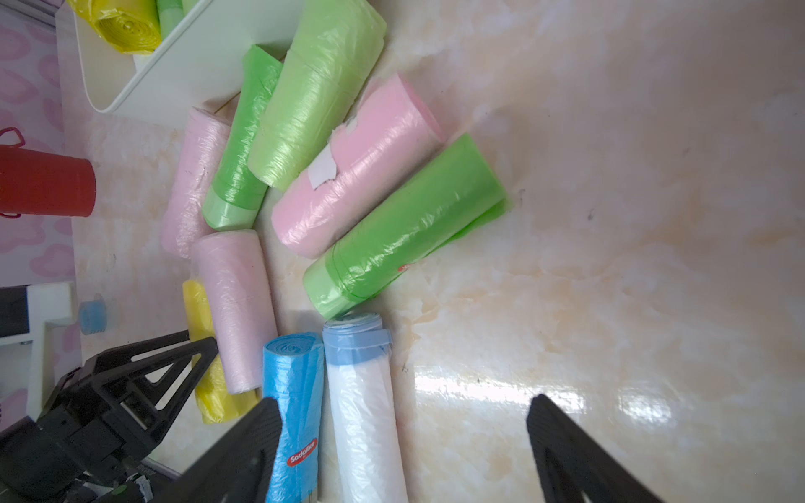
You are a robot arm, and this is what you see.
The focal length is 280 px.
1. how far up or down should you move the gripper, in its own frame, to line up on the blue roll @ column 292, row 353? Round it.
8 centimeters down.
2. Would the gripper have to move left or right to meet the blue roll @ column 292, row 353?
Left.
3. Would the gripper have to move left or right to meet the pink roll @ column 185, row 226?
Left.
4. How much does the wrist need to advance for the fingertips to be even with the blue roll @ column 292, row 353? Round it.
11 centimeters.
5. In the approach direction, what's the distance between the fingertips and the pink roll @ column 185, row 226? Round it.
19 centimeters.
